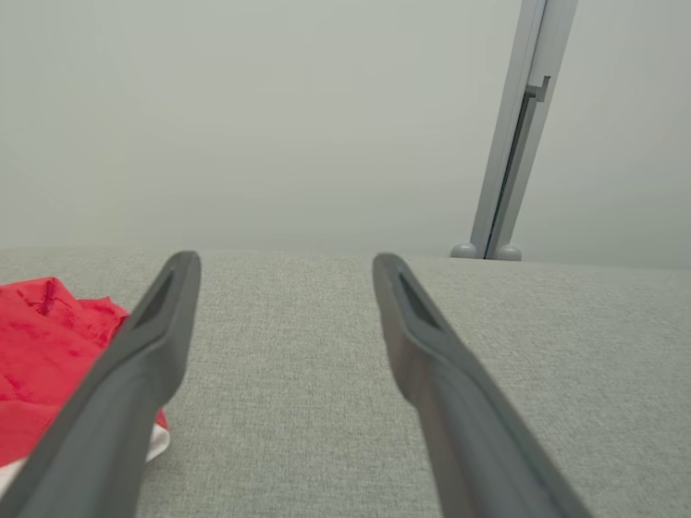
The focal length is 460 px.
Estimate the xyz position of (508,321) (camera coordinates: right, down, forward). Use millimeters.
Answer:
(119, 46, 347)

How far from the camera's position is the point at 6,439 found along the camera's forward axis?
0.605 ft

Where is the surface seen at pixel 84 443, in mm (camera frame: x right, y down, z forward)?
(-36, 26, 60)

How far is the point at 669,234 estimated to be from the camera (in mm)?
742

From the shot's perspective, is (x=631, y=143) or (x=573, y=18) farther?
(x=631, y=143)

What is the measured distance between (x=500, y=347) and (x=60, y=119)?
2.208 feet

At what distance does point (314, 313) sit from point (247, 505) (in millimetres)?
152

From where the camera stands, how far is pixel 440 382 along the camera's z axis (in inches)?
2.93

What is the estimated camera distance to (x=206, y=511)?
20.1 centimetres

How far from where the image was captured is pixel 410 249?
29.45 inches

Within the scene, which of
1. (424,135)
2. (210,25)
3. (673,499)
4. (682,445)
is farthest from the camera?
(424,135)

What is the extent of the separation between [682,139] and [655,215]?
12.0 cm

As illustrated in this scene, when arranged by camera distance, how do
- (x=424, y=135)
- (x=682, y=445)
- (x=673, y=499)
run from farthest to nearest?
(x=424, y=135), (x=682, y=445), (x=673, y=499)

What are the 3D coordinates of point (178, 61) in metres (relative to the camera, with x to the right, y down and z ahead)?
(-0.231, -0.276, 0.598)

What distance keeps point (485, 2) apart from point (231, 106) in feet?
1.192

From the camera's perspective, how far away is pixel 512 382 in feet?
0.943

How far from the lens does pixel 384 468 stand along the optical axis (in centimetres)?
22.8

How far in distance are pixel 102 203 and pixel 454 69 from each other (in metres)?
0.575

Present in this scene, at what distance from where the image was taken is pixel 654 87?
63.3cm

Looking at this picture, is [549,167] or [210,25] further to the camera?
[549,167]

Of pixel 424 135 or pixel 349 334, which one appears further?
pixel 424 135

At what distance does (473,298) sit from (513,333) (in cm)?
5.0

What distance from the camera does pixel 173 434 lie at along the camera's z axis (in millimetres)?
233
